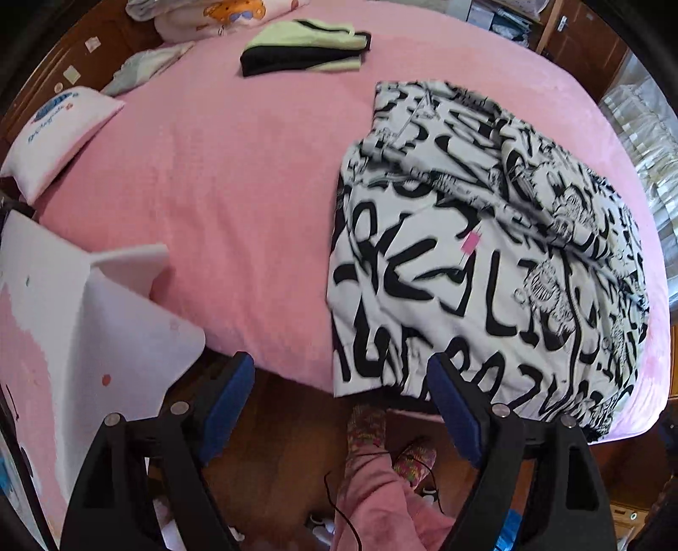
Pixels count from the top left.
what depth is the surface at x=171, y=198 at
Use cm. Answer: approximately 30.9 cm
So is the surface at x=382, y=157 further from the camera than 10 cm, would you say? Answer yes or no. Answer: yes
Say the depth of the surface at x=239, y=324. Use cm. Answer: approximately 26.7 cm
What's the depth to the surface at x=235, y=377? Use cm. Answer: approximately 8.7 cm
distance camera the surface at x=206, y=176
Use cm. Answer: approximately 31.1 cm
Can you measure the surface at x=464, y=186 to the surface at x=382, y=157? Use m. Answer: approximately 0.106 m
